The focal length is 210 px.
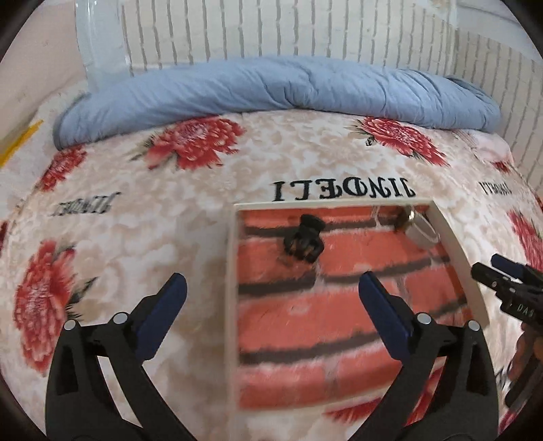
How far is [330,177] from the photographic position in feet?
1.18

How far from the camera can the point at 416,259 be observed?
0.801ft

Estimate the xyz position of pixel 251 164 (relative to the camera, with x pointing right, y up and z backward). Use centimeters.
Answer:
(-3.8, 9.8, -38.8)

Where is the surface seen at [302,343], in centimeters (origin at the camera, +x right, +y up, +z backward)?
(3.1, -12.9, -18.2)

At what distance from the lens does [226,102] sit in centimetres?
52.8

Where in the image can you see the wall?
(271, 26)

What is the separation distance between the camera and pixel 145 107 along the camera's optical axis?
1.605 ft

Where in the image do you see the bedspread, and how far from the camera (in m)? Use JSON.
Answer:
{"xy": [135, 210], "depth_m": 0.306}

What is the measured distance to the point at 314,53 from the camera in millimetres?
755

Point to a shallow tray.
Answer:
(457,265)

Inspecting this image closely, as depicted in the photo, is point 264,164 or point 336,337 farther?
point 264,164

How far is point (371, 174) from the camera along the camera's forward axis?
366 mm

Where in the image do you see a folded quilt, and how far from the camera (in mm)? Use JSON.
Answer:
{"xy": [271, 88], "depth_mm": 517}

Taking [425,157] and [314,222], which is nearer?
[314,222]

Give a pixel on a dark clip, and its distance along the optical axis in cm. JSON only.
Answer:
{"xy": [303, 239], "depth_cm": 23.7}

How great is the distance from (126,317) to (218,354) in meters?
0.15

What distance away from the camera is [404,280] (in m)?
0.22

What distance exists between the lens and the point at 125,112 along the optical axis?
485 millimetres

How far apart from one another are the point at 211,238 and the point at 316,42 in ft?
3.25

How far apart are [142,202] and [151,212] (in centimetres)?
4.2

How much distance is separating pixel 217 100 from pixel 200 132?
0.416 feet

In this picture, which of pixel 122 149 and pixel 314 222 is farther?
pixel 122 149
